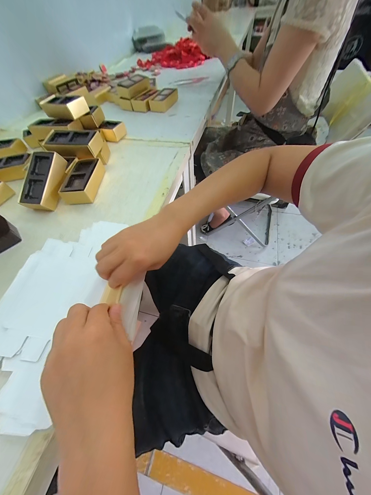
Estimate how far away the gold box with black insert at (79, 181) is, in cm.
37.1
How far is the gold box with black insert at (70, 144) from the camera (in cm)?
39.4
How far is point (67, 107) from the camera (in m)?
0.421
